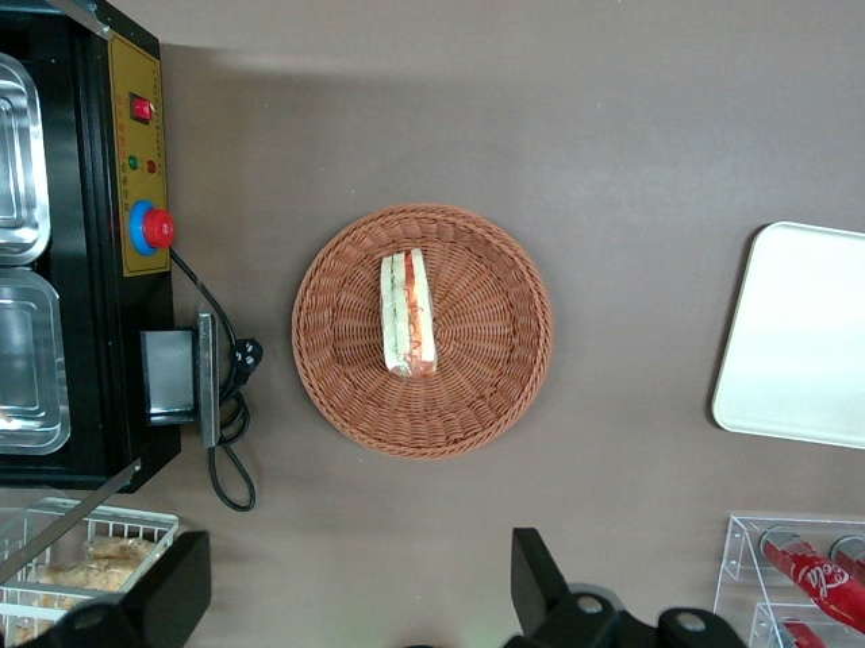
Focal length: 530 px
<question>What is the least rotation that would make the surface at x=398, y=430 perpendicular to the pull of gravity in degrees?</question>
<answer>46°</answer>
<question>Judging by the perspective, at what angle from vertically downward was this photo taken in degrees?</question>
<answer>10°</answer>
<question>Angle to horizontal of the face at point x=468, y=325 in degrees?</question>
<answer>1°</answer>
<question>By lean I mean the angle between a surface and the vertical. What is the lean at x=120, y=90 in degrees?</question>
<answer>2°</answer>
